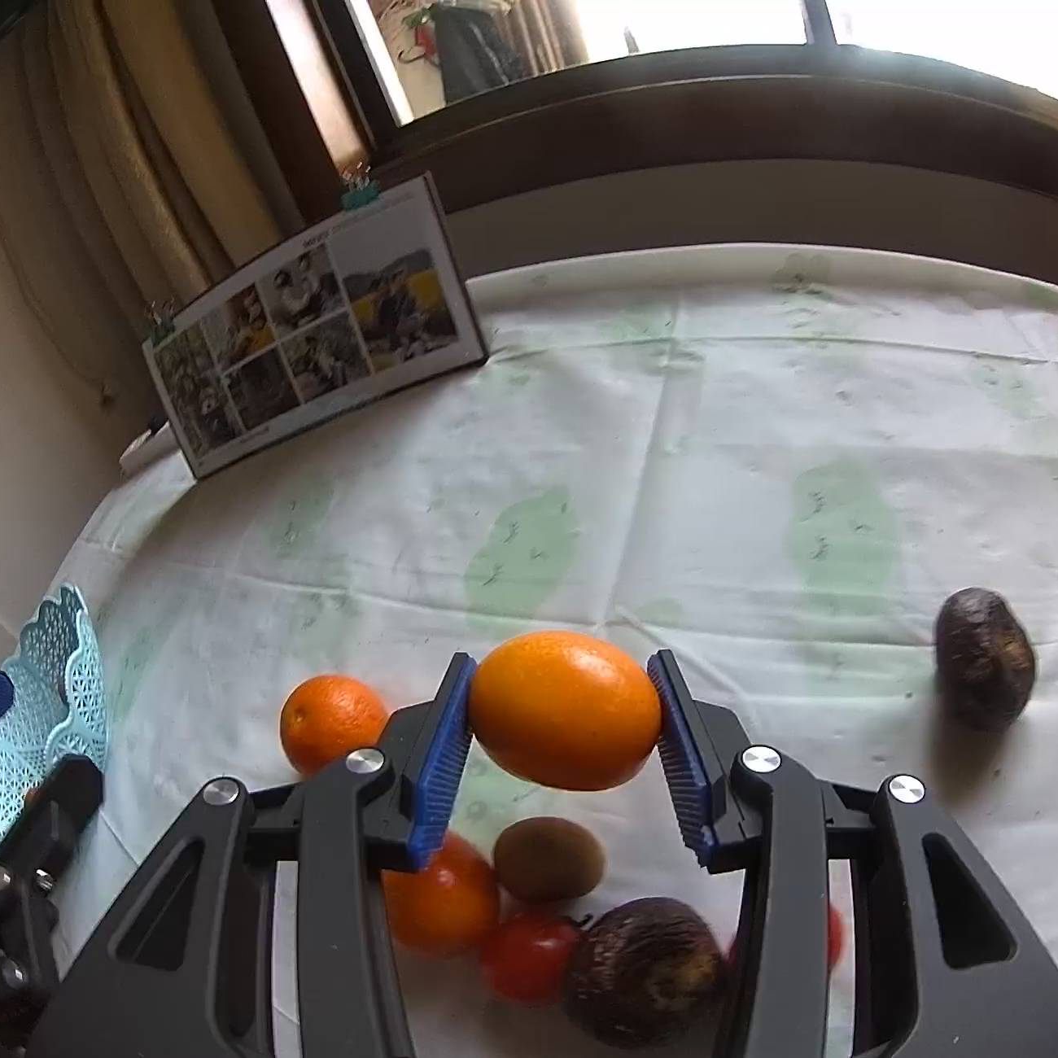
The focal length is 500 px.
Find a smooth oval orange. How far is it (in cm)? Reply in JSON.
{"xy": [565, 710], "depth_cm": 9.2}
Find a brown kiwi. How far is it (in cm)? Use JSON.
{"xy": [547, 857], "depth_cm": 10.4}
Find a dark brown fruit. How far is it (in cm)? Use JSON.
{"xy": [985, 655], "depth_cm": 9.3}
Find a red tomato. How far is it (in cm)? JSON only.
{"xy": [524, 956], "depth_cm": 8.6}
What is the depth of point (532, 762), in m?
0.093
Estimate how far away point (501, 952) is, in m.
0.088
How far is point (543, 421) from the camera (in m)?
0.258
